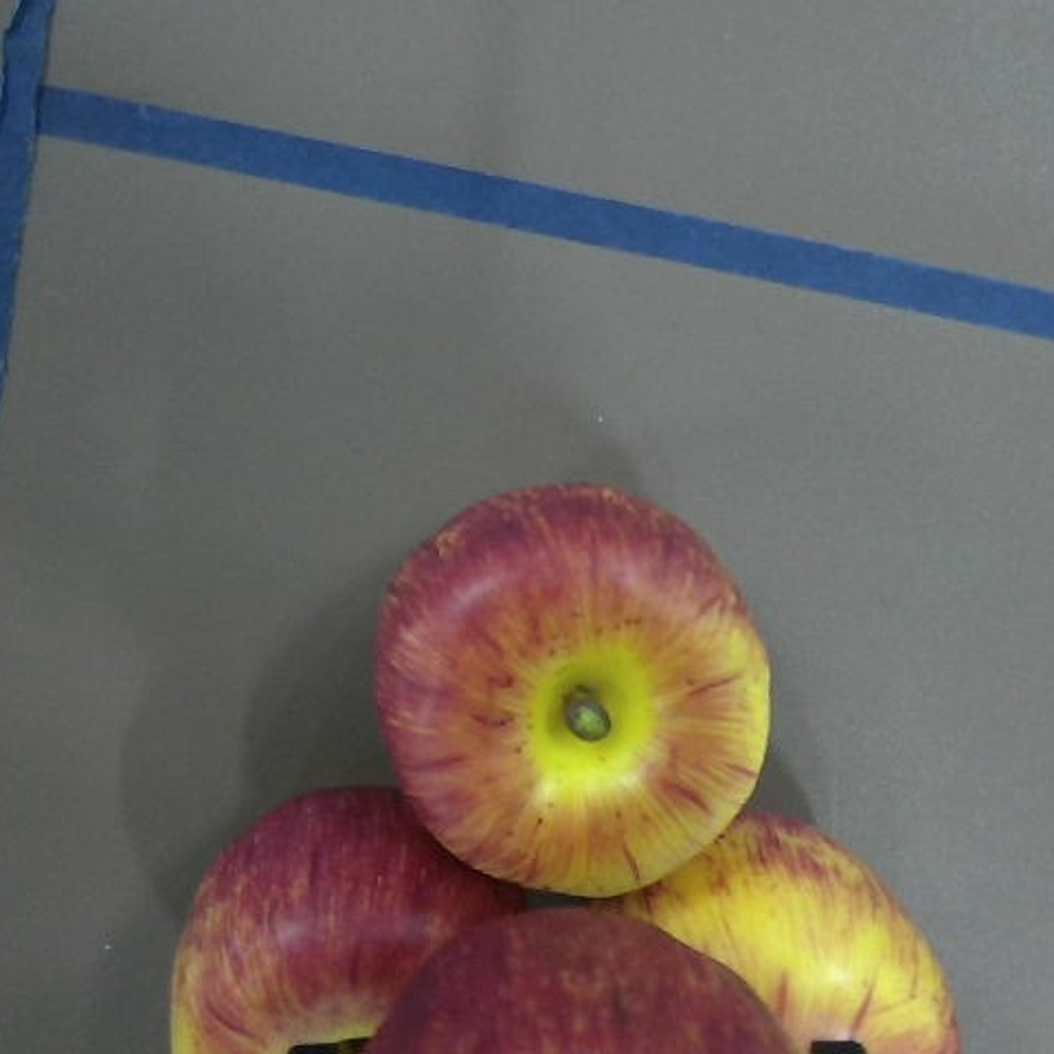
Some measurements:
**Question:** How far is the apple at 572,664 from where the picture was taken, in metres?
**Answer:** Estimated at 0.16 m.

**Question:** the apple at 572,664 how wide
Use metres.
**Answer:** 0.06 m wide.

